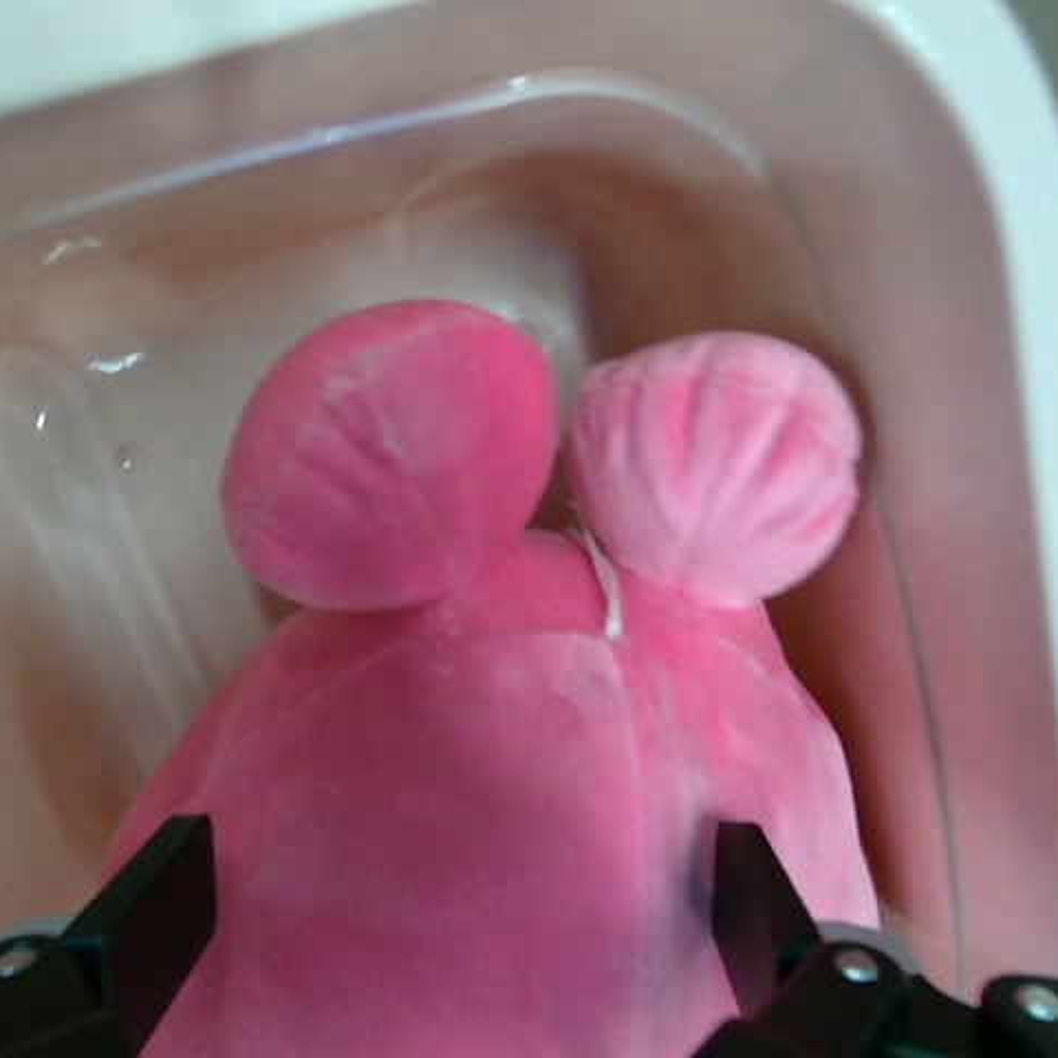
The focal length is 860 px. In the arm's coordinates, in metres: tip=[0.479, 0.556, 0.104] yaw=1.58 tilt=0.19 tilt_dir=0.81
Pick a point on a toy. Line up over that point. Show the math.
Toy: at (505, 752)
Spot straight below the gripper: (474, 842)
Error right in the picture ≈ 0.005 m
Error up in the picture ≈ 0.024 m
Picture right, in the arm's axes = (cos(yaw), sin(yaw)) = (cos(1.58), sin(1.58)) = (-0.009, 1.000)
Picture up, in the arm's axes = (-sin(yaw), cos(yaw)) = (-1.000, -0.009)
Move = error right * picture right + error up * picture up = 0.005 * (-0.009, 1.000) + 0.024 * (-1.000, -0.009) = (-0.024, 0.005) m
New position = tip + move = (0.479, 0.556) + (-0.024, 0.005) = (0.455, 0.561) m
Distance to move = sqrt((-0.024)^2 + 0.005^2) = 0.025 m
Lined up already (within 0.02 m)? 0.025 >= 0.02, so no
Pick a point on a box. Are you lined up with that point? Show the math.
Box: at (1054, 441)
Spot straight below the gripper: (474, 842)
Error right in the picture ≈ 0.081 m
Error up in the picture ≈ 0.080 m
Picture right, in the arm's axes = (cos(yaw), sin(yaw)) = (cos(1.58), sin(1.58)) = (-0.009, 1.000)
Picture up, in the arm's axes = (-sin(yaw), cos(yaw)) = (-1.000, -0.009)
Move = error right * picture right + error up * picture up = 0.081 * (-0.009, 1.000) + 0.080 * (-1.000, -0.009) = (-0.081, 0.080) m
New position = tip + move = (0.479, 0.556) + (-0.081, 0.080) = (0.398, 0.636) m
Distance to move = sqrt((-0.081)^2 + 0.080^2) = 0.114 m
Lined up (within 0.02 m)? 0.114 >= 0.02, so no
